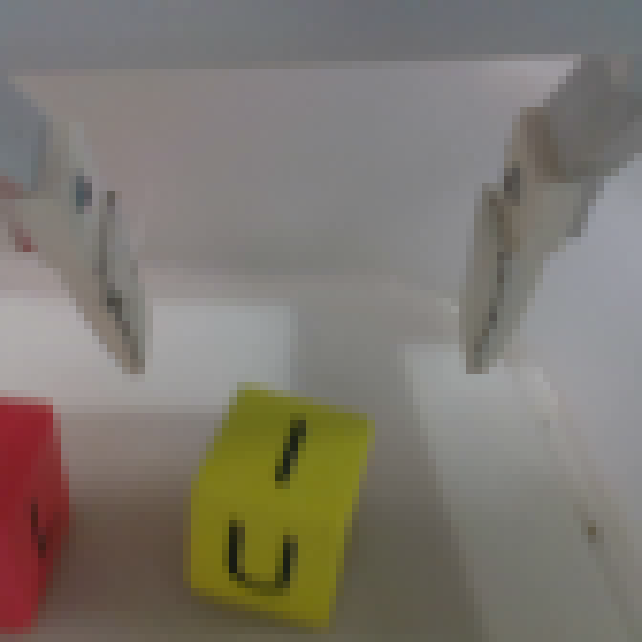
Comparing how far point [424, 80] and point [332, 515] are from the camera, the nearer is point [332, 515].
The depth at the yellow block seen at [278, 500] is 17.5 centimetres.
Between the red block seen at [26, 492] and point [118, 454], the lens is nearest to the red block seen at [26, 492].
